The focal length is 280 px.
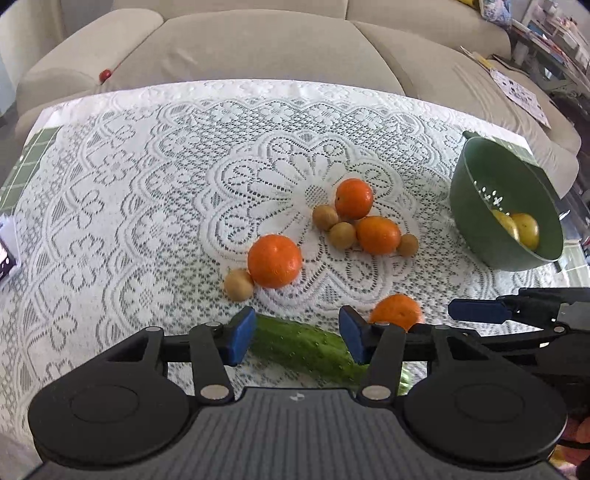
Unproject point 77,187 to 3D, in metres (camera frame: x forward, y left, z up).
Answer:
(0.275, 0.292, 0.079)

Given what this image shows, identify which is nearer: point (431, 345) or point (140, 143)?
point (431, 345)

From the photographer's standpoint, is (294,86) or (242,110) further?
(294,86)

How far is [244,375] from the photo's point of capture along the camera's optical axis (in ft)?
0.68

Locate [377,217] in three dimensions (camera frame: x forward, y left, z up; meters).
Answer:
(0.263, -0.080, 0.029)

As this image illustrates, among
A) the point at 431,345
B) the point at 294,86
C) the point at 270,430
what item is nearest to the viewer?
the point at 270,430

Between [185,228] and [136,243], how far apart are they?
0.06 metres

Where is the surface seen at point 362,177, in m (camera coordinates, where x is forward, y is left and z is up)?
(0.334, -0.084, 0.087)

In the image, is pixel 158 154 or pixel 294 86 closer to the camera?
pixel 158 154

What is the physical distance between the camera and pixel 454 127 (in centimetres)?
45.3

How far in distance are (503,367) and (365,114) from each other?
0.44 meters

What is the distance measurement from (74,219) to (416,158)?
477 millimetres

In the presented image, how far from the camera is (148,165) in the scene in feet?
1.00

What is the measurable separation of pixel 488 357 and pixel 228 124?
0.39 metres

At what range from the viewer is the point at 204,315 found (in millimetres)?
229

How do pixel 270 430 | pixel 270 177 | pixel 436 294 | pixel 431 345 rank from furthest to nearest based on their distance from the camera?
pixel 270 177, pixel 436 294, pixel 431 345, pixel 270 430

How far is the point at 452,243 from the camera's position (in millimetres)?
303

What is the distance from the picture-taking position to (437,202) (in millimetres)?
333

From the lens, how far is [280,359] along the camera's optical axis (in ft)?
0.64

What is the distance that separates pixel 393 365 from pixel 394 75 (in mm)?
734

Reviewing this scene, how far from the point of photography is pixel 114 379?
0.06 metres

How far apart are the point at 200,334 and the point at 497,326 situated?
32.6cm

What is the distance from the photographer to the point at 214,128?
0.35 metres
